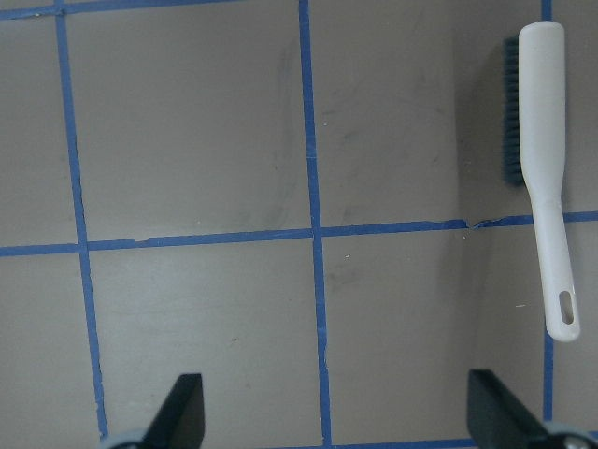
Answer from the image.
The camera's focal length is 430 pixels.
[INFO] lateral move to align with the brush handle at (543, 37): right: 197 millimeters
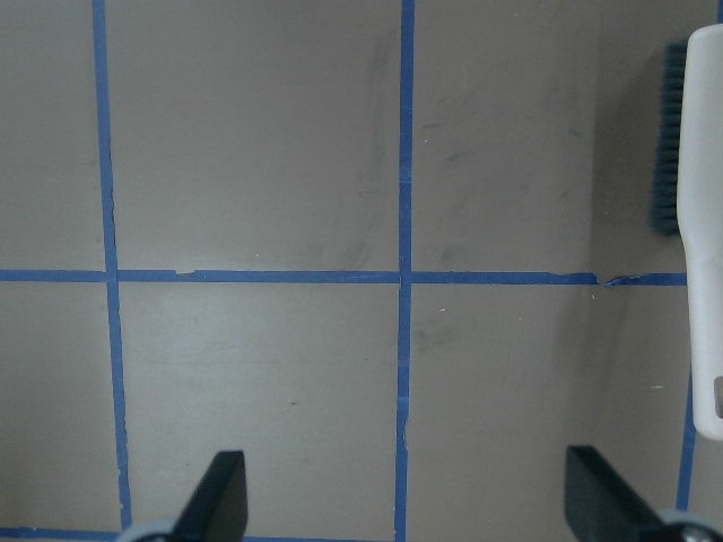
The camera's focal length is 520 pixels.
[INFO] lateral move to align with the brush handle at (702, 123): right: 216 millimeters
